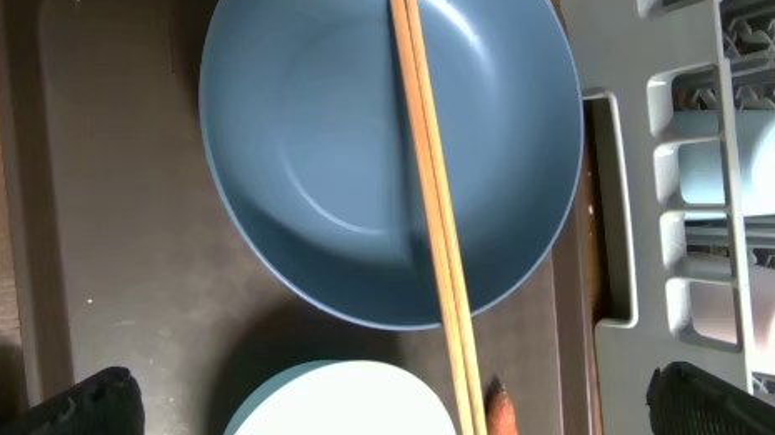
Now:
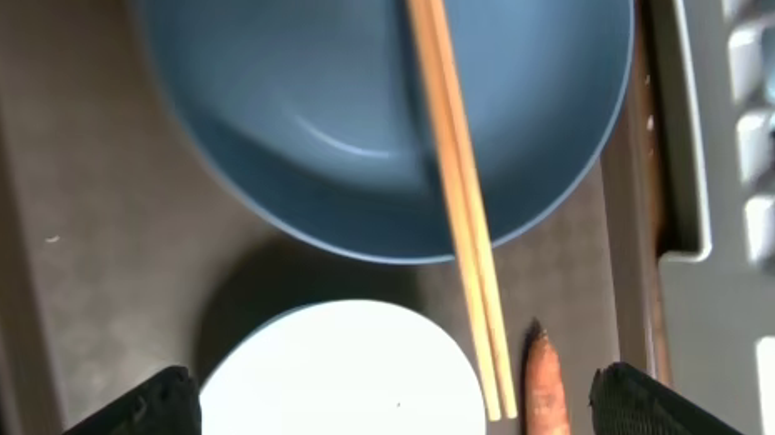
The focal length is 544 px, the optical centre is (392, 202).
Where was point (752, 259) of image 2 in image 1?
[671, 328]
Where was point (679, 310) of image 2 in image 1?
[612, 369]
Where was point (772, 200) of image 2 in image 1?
[686, 282]
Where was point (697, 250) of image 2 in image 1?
[627, 319]
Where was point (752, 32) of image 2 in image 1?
[671, 146]
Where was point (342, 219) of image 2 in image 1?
[347, 288]
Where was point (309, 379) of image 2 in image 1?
[307, 429]
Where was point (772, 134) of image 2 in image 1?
[685, 223]
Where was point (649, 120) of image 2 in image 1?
[590, 208]
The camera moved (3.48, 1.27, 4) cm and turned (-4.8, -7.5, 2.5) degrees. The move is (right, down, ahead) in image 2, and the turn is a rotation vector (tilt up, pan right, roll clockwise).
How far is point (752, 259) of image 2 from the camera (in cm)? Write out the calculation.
Same point in image 1: (671, 328)
Lens distortion: small
Corrected for the turn = (671, 328) rotated by (4.8, 7.5, -2.5) degrees = (767, 274)
Parallax in x = 767 - 752 = 15 px
Pixels from centre = 767 - 392 = 375 px
Depth = (focal length × move right - pixels from centre × move ahead) / parallax = (544 × 3.48 - 375 × 4) / 15 = (1893.12 - 1500) / 15 = 393.12 / 15 = 26.2 cm
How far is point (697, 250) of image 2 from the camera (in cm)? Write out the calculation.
Same point in image 1: (627, 319)
Lens distortion: small
Corrected for the turn = (627, 319) rotated by (4.8, 7.5, -2.5) degrees = (717, 266)
Parallax in x = 717 - 697 = 20 px
Pixels from centre = 717 - 392 = 325 px
Depth = (focal length × move right - pixels from centre × move ahead) / parallax = (544 × 3.48 - 325 × 4) / 20 = (1893.12 - 1300) / 20 = 593.12 / 20 = 29.7 cm
